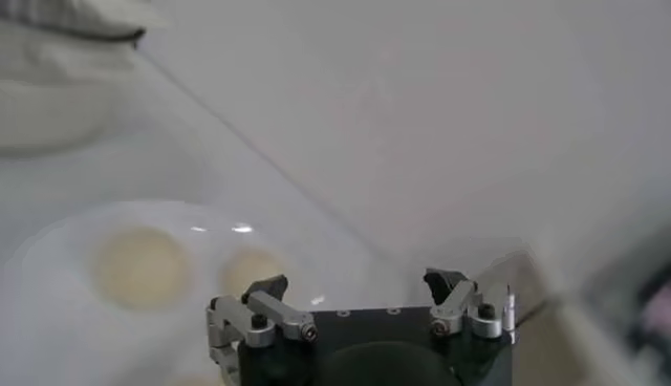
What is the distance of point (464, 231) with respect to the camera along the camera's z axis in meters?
0.649

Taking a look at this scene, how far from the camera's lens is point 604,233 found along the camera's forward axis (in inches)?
23.12

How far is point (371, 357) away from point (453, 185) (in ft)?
1.769

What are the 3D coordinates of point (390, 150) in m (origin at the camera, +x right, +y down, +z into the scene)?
(0.095, -0.089, 0.631)

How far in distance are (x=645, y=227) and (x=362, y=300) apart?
486mm

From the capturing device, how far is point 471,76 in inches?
21.92

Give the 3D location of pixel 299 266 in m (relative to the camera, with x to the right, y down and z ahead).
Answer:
(-0.060, 0.102, 0.527)

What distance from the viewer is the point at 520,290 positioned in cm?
58.7

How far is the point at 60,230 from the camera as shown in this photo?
12.04 inches

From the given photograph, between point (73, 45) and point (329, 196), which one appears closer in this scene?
point (73, 45)

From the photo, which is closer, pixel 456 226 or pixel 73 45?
pixel 73 45

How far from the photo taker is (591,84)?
20.39 inches

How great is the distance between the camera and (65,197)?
0.353m

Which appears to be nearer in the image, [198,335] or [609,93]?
[198,335]

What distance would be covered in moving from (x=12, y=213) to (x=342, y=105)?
1.554ft

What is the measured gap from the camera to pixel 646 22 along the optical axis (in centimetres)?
48.0

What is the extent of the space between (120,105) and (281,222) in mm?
308

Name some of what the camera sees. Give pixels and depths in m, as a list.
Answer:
- plate [62,227]: 0.309 m
